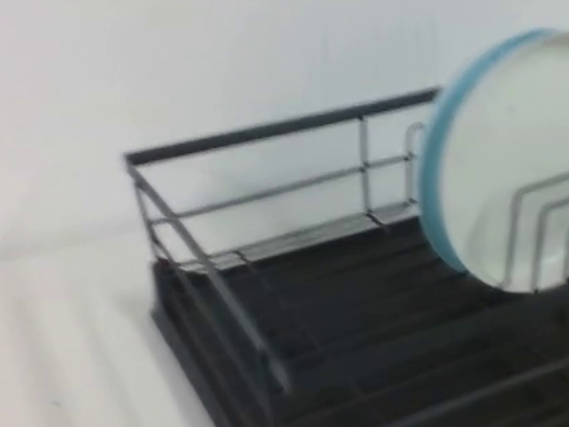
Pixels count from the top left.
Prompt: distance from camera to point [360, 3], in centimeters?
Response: Around 70.6 cm.

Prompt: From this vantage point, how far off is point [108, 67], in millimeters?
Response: Around 662 mm.

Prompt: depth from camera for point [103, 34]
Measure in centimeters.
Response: Around 65.1 cm.

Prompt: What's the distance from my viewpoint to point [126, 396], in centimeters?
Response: Around 52.8 cm.

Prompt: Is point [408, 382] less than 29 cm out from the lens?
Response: No.

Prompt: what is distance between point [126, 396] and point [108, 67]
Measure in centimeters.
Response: Around 26.7 cm.

